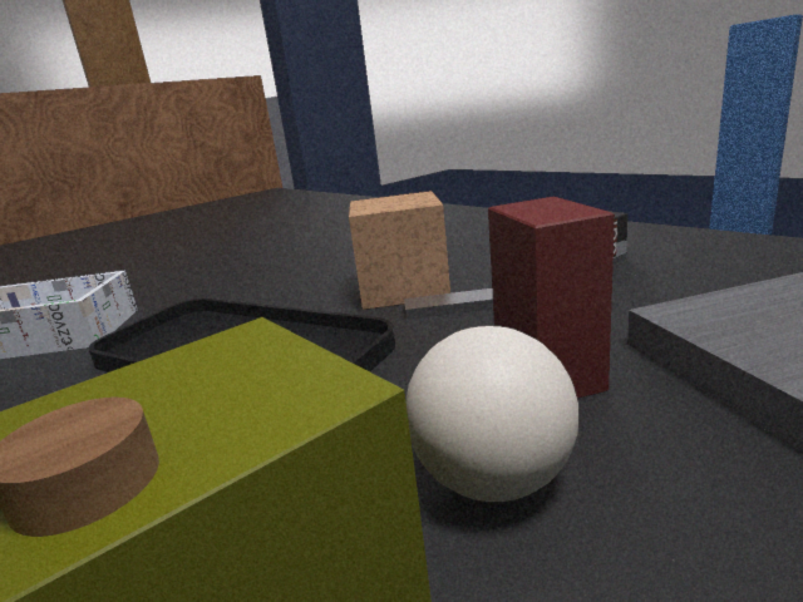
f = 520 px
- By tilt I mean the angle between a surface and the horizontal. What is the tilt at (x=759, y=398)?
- 90°
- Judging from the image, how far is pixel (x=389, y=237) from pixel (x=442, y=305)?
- 5.6cm
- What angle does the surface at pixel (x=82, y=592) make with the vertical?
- 0°
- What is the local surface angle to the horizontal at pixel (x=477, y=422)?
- 63°
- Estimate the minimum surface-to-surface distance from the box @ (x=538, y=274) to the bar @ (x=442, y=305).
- 6.3cm
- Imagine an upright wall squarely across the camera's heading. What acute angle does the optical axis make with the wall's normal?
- 21°
